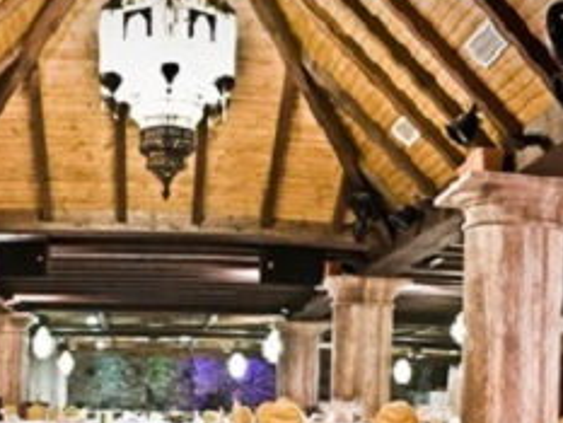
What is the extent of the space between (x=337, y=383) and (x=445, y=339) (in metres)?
13.2

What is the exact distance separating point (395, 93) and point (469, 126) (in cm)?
150

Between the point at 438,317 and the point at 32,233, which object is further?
the point at 438,317

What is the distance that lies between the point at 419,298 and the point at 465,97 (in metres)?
9.29

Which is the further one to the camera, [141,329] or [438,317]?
[141,329]

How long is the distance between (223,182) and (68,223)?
1757 millimetres

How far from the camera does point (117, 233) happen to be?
514 inches

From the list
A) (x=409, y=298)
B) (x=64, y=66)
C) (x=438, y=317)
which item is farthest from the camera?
(x=438, y=317)

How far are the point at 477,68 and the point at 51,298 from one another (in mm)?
11991

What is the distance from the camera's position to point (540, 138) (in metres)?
7.71

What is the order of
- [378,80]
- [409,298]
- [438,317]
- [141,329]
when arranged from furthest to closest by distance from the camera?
[141,329] > [438,317] > [409,298] > [378,80]

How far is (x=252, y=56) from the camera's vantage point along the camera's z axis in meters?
12.1

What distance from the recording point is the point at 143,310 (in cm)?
2119

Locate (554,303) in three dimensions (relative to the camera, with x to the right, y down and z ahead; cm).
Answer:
(180, 61, 815)

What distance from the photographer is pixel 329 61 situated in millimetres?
11159

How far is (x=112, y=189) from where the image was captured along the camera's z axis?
43.0 feet

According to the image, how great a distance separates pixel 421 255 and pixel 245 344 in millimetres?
17206

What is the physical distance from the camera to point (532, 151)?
7864mm

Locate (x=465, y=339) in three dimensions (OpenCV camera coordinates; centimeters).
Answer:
(120, 85, 805)

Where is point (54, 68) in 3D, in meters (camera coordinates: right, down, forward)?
(-2.26, -1.42, 11.85)

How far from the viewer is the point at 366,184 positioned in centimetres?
1216

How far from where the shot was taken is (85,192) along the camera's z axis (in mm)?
13075

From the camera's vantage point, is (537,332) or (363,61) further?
(363,61)
